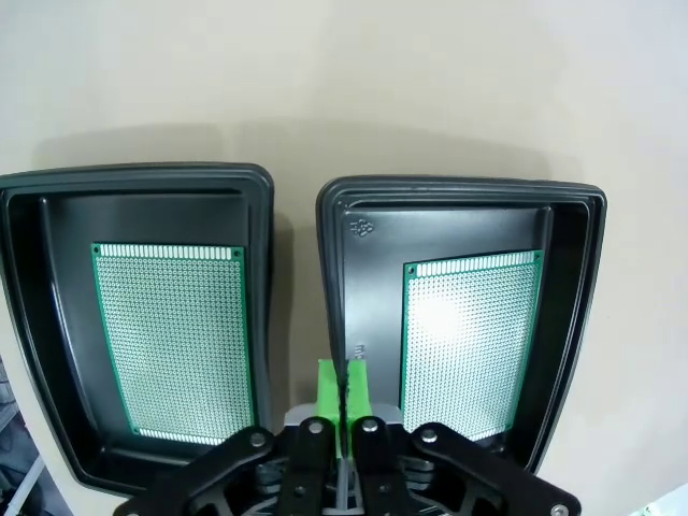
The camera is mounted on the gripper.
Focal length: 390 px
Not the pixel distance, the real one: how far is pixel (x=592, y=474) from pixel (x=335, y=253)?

about 0.332 m

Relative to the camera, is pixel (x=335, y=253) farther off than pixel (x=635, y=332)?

no

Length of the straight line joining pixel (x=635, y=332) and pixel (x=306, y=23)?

about 0.281 m

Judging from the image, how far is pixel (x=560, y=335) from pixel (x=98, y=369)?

about 0.246 m

